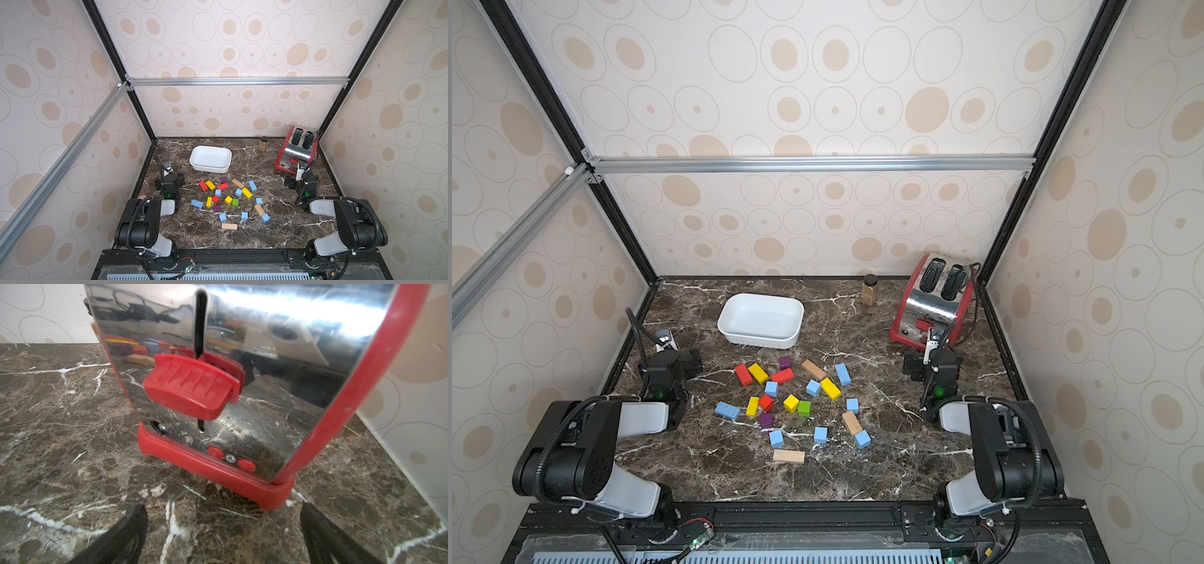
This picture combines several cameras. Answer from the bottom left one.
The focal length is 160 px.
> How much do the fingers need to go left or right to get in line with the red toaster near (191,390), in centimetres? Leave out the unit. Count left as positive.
1.4
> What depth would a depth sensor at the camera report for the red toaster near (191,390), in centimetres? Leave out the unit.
6.8
